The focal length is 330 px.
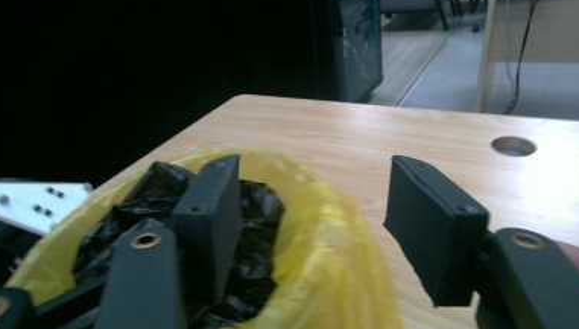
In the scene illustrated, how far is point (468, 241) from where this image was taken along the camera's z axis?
72 mm

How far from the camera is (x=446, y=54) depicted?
2.36 metres

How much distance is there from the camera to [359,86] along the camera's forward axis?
6.059ft

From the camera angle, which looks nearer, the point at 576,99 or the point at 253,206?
the point at 253,206

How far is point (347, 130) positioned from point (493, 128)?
0.21 metres

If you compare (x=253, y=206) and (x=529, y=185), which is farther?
(x=529, y=185)

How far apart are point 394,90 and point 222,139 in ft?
5.48

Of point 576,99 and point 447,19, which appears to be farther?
point 447,19

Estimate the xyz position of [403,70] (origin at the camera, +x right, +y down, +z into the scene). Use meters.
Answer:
(0.782, -0.642, 2.254)

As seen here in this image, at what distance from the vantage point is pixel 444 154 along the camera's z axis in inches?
17.39

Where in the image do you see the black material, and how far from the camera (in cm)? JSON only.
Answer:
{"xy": [155, 186], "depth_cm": 21.6}

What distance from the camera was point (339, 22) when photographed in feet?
4.85

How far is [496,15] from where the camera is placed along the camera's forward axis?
1296 mm

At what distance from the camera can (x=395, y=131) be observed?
51.2 centimetres

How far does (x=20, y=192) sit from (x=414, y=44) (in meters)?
2.88

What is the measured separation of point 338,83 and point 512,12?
0.73 m

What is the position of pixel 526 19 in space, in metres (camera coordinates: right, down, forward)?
(0.904, -0.554, 1.245)

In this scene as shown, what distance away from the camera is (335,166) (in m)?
0.47
